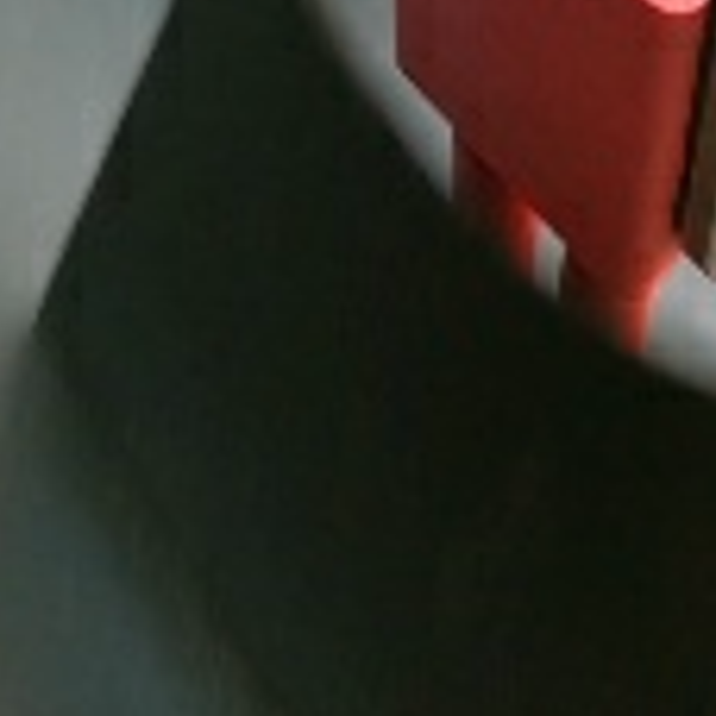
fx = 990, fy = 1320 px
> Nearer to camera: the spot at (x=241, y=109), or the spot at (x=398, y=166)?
the spot at (x=398, y=166)
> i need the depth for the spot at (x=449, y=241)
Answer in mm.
124 mm
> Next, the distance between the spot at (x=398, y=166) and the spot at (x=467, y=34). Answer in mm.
16 mm
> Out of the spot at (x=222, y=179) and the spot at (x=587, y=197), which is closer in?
the spot at (x=587, y=197)
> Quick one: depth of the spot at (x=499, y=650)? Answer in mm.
115 mm
